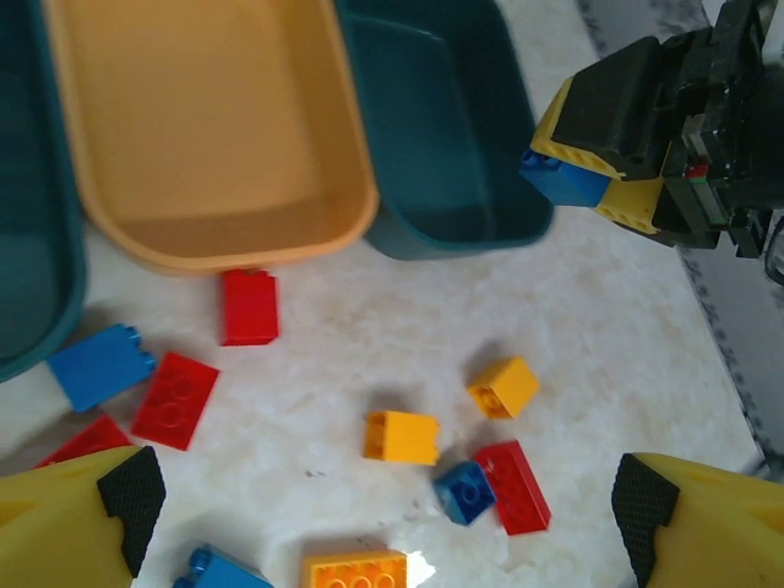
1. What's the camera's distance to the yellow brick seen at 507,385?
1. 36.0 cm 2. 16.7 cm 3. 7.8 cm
1. 36.0 cm
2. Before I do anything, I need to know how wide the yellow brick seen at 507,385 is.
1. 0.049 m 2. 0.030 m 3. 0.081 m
1. 0.049 m
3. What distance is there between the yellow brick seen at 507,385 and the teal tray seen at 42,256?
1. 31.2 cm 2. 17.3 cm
1. 31.2 cm
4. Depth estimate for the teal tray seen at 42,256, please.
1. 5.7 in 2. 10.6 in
2. 10.6 in
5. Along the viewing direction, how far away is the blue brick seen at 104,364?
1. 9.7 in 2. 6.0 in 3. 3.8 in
1. 9.7 in
